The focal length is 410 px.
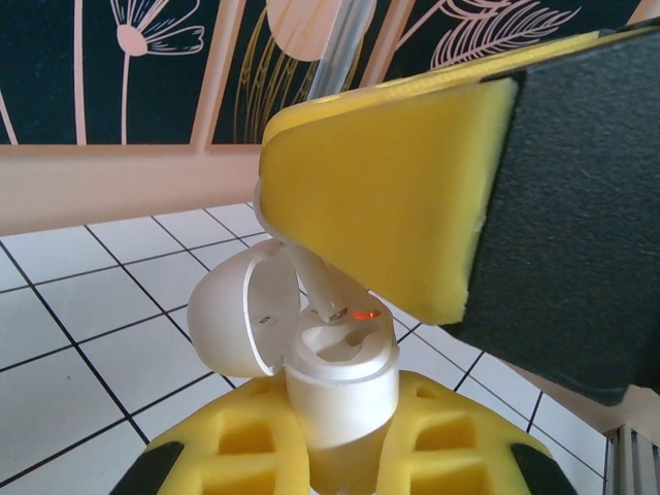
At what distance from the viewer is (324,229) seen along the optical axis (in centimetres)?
6.2

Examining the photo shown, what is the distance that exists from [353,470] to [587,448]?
0.64 meters

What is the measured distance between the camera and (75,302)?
443mm

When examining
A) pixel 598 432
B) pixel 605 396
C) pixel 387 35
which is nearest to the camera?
pixel 605 396

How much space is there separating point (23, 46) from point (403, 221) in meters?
0.52

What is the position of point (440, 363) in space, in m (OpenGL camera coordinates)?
(0.163, -0.165, -0.589)

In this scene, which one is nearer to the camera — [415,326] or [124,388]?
[124,388]

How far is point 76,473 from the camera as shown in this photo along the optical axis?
308 mm

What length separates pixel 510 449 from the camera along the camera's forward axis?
0.201ft

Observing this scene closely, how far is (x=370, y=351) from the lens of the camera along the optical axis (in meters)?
0.07

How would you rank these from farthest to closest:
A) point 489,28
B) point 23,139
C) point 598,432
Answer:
1. point 489,28
2. point 598,432
3. point 23,139

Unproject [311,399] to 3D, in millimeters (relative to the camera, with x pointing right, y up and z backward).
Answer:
(-3, -25, -67)

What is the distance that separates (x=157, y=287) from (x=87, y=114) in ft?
0.75

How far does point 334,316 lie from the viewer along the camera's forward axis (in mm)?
80

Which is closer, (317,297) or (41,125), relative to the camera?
(317,297)

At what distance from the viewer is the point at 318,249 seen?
0.06 m

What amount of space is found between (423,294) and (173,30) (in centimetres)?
58.6

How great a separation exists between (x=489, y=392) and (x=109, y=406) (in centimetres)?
47.8

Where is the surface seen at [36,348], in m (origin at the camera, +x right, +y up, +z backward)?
(-0.276, -0.093, -0.382)

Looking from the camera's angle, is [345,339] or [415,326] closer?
[345,339]

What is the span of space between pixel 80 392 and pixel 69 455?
0.06 meters

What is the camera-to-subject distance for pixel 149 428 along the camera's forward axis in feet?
1.17

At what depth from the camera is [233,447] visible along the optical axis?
0.232 feet
